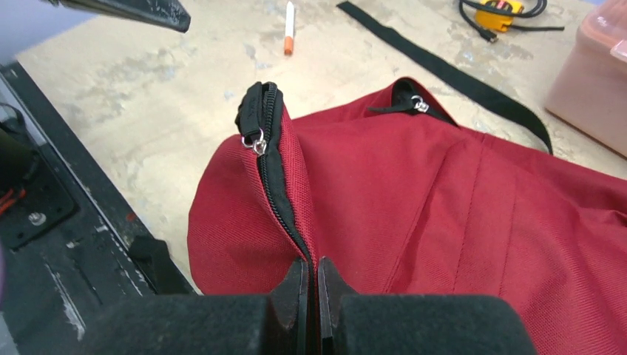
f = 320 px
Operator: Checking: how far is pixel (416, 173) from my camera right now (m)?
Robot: 0.266 m
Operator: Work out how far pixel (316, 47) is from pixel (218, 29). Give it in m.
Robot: 0.170 m
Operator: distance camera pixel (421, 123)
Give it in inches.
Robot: 11.7 in
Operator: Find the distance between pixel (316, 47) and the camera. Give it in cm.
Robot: 48.1 cm
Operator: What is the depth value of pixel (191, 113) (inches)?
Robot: 16.7 in
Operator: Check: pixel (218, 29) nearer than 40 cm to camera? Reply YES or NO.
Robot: NO
